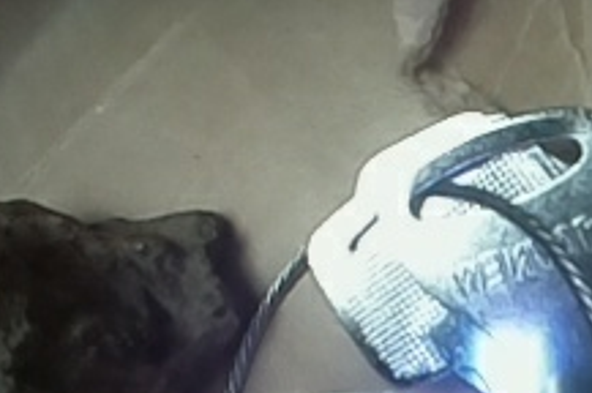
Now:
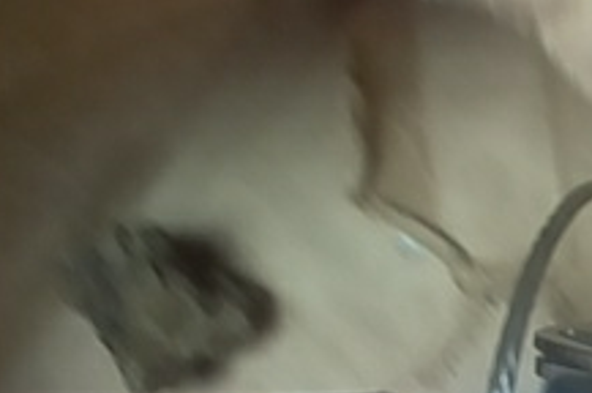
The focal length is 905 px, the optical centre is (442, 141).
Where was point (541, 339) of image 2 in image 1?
out of view
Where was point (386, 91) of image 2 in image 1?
out of view
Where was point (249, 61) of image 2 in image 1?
out of view
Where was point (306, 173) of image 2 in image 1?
[329, 23]
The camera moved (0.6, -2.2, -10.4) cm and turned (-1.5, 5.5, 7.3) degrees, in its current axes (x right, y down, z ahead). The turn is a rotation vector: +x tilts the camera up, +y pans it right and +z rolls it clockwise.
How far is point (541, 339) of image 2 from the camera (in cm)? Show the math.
Same point in image 1: out of view, so can't triangulate
Estimated depth ≈ 19.1 cm
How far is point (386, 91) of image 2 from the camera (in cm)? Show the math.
Same point in image 1: out of view, so can't triangulate
Estimated depth ≈ 20.3 cm
